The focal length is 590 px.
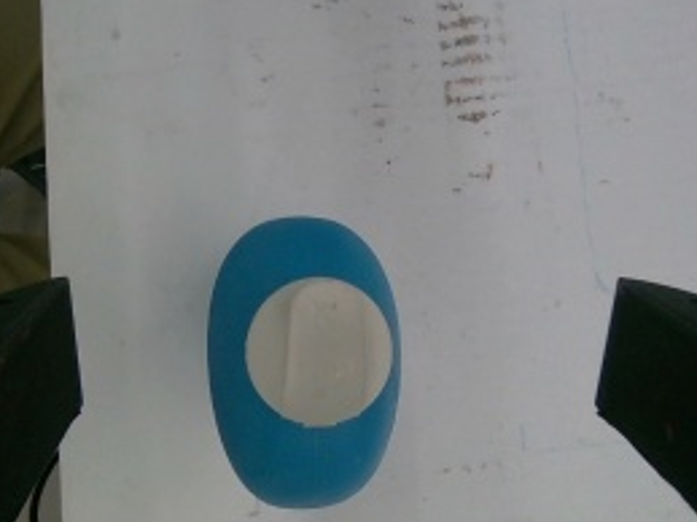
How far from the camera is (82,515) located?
29.0 centimetres

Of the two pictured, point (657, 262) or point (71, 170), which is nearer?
point (71, 170)

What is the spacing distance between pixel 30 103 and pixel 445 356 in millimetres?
383

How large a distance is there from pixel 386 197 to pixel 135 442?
0.626 feet

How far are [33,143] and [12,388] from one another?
1.598 feet

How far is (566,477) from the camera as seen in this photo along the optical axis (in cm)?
33.9

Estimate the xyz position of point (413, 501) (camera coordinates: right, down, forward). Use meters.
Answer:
(0.034, 0.131, 0.322)

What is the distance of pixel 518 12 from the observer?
358mm

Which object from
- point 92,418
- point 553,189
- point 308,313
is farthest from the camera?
point 553,189

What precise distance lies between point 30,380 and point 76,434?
25.0cm

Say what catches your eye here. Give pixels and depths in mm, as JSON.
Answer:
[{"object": "bottle", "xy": [308, 378], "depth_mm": 123}]

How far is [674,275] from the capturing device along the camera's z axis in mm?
361

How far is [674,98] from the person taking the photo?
0.371 meters

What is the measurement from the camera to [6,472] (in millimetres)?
69

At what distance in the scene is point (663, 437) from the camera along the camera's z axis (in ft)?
0.292

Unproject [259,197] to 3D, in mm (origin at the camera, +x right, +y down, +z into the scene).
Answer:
(-50, -35, 322)

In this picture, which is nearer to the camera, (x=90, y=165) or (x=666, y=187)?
(x=90, y=165)

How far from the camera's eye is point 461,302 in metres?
0.337
